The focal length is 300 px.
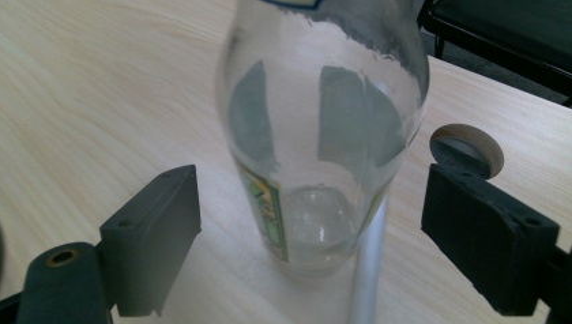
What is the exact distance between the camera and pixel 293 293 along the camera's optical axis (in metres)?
0.166

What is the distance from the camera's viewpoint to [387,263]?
172 millimetres

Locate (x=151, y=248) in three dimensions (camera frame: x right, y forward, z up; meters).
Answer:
(-0.031, 0.068, -0.020)

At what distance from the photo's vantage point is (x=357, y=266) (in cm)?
17.2

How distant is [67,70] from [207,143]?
17.6 cm

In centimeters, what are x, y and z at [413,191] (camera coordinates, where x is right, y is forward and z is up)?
(8.5, 19.7, -1.9)

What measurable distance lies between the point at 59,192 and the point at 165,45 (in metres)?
0.168

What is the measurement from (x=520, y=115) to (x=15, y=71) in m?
0.448

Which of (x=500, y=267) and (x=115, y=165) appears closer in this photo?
(x=500, y=267)

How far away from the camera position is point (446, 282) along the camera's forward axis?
165 millimetres

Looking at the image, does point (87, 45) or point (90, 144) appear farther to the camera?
point (87, 45)

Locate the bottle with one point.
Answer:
(316,135)

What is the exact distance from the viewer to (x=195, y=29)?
308 mm

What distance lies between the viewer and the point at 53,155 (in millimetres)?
225

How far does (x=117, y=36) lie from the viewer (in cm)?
30.7

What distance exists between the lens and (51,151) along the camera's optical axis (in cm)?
22.7

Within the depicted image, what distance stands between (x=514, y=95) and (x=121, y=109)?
1.063ft

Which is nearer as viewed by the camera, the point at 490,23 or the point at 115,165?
the point at 115,165
